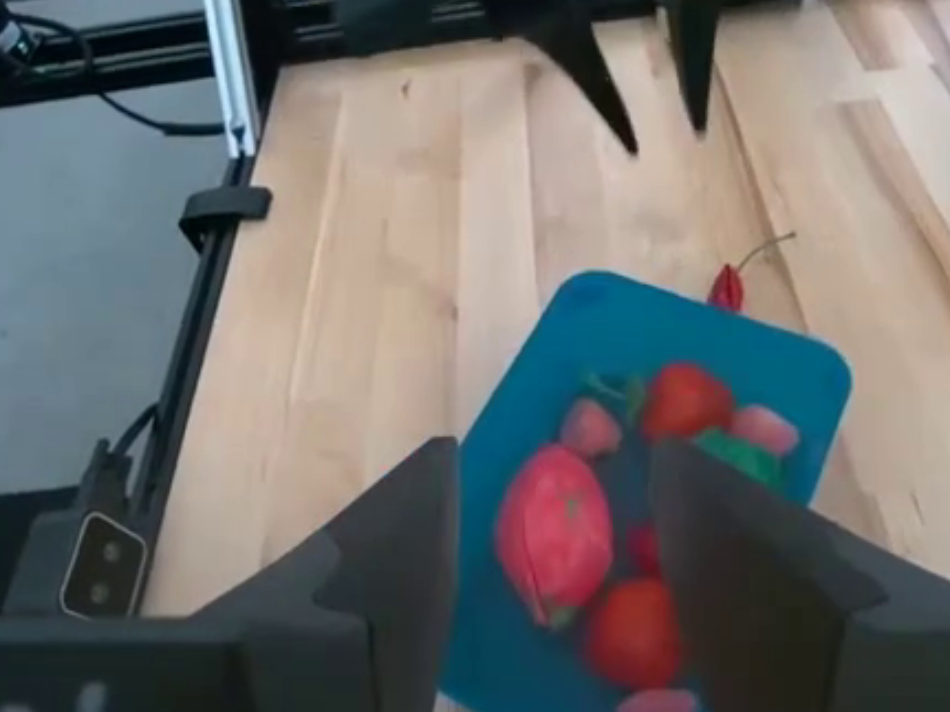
Input: The thin stem at [763, 247], left of the hand or right of it?
Output: right
Input: What forward advance puts the fingertips level with the thin stem at [763, 247]? Answer in centimetres.
Output: 30.1 centimetres
